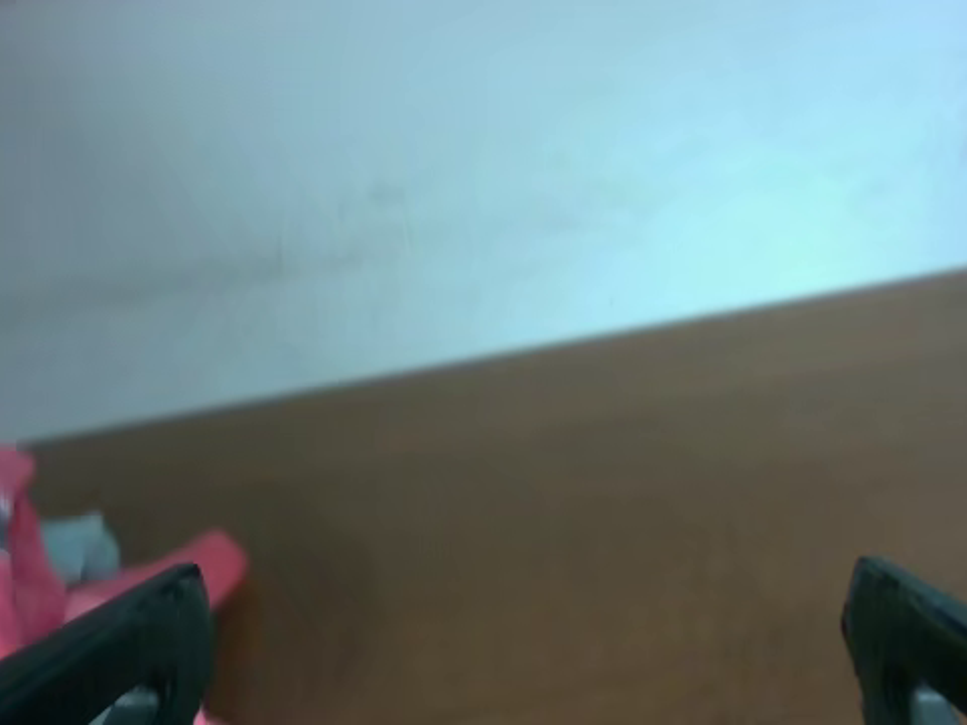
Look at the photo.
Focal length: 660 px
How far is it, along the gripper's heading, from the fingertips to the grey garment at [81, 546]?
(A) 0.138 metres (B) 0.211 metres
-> B
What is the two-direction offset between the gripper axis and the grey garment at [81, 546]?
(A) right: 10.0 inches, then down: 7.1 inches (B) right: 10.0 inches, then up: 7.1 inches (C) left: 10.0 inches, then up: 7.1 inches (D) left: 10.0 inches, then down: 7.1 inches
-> D
